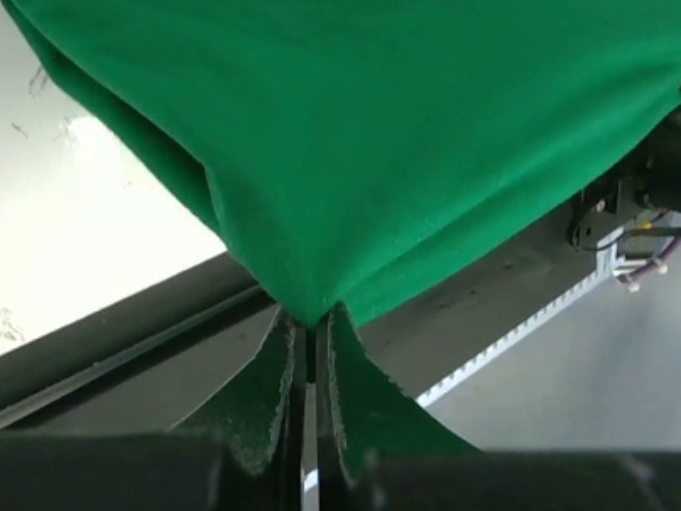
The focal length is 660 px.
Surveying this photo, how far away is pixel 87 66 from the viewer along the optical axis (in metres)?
0.181

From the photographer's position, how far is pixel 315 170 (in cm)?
17.1

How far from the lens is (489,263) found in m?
0.424

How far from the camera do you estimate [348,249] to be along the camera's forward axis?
6.04 inches

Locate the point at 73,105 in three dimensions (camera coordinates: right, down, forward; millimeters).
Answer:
(-97, -54, 235)

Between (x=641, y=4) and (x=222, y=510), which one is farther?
(x=641, y=4)

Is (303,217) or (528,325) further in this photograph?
(528,325)

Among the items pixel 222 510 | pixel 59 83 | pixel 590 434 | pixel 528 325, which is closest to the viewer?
pixel 222 510

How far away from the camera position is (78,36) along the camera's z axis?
0.629 ft

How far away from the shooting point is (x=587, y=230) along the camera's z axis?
1.551ft

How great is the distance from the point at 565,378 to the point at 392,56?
40.1 cm

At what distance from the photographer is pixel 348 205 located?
164mm

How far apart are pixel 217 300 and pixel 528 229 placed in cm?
22.6

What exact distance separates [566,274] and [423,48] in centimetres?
31.7

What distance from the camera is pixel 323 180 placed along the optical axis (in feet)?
0.554

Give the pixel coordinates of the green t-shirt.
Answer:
(343, 78)

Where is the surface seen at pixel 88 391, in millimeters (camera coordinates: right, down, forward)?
(-106, 57, 277)

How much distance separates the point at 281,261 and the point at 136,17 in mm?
106
